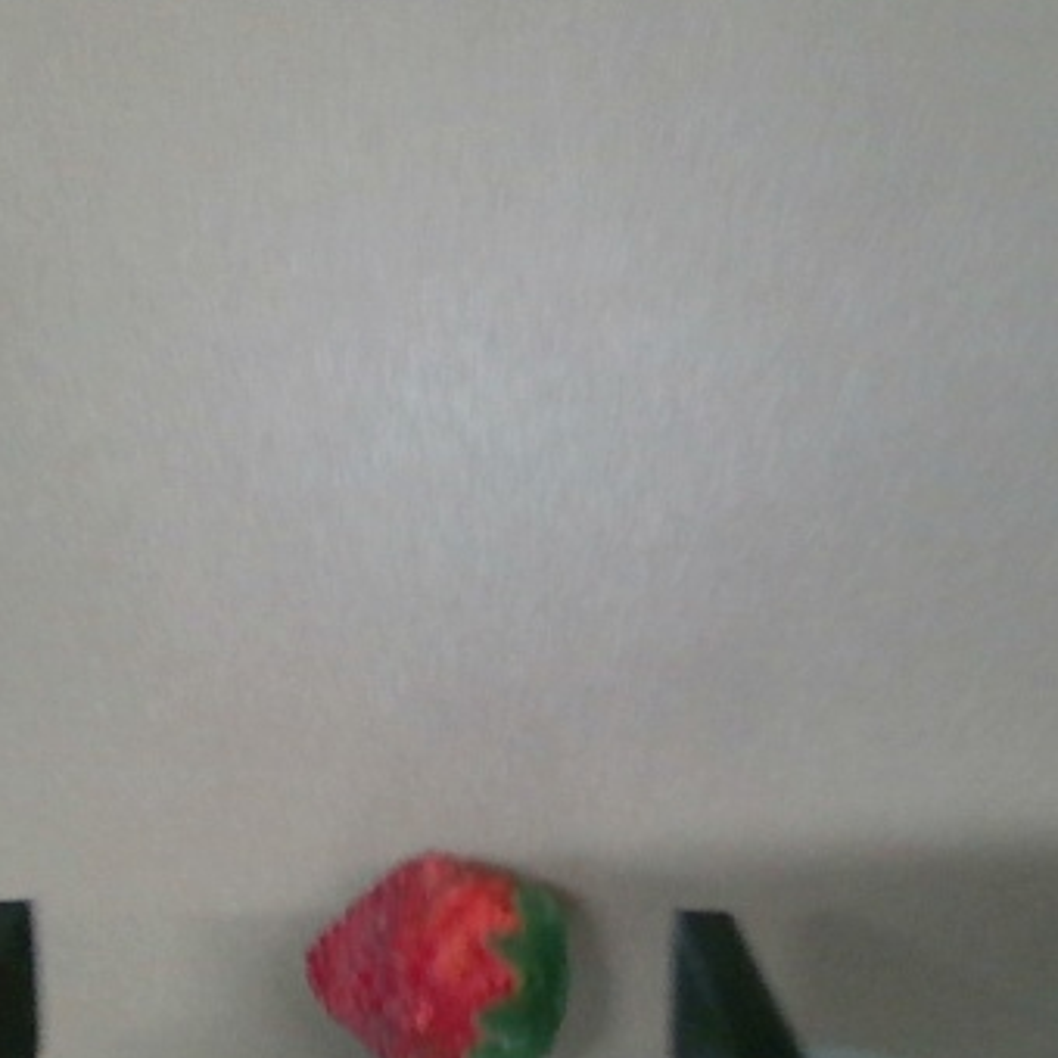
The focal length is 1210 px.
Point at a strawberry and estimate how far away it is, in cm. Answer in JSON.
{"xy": [440, 966], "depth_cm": 17.6}
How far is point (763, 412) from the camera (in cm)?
18.5
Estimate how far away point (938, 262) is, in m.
0.181
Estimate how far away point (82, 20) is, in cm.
22.4
